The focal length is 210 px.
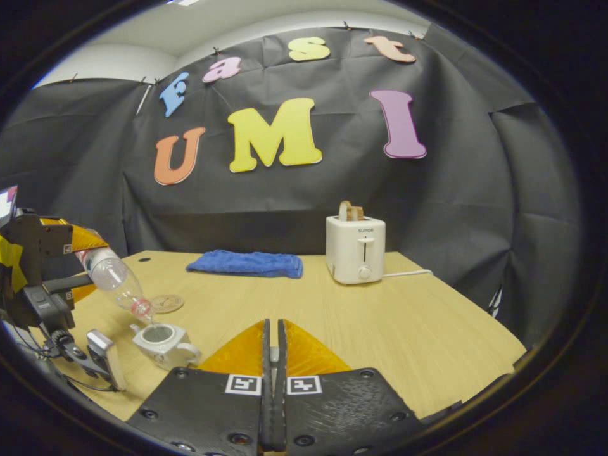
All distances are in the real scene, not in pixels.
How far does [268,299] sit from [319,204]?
1.296 ft

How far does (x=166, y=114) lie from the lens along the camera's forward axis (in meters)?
0.777

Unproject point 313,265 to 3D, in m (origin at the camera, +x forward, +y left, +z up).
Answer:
(0.628, -0.033, -0.132)

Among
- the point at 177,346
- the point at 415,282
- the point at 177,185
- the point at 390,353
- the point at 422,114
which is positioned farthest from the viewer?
the point at 177,185

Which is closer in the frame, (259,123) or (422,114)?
(422,114)

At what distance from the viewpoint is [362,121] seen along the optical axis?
580mm

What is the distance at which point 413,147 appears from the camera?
53.6cm

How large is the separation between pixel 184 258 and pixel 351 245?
63.8cm

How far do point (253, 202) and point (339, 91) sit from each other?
1.957 ft

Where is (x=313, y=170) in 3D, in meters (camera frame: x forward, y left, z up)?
(0.658, -0.035, 0.218)

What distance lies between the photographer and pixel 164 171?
0.774 meters

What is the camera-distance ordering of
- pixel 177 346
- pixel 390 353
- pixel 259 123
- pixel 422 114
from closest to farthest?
pixel 177 346 → pixel 390 353 → pixel 422 114 → pixel 259 123

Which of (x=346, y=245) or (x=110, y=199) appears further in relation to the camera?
(x=110, y=199)

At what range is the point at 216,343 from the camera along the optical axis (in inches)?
9.33

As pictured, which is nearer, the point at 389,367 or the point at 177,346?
the point at 177,346

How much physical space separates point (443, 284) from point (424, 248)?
0.780 ft

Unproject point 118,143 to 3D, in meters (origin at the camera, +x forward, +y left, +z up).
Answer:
(0.705, 1.063, 0.596)

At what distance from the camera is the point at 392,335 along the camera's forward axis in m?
0.249

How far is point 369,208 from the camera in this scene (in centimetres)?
64.5

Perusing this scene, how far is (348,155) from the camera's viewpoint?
0.617m

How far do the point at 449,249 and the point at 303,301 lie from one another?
56.5 cm

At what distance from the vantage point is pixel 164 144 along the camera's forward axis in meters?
0.775

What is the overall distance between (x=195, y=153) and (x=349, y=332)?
0.920 m
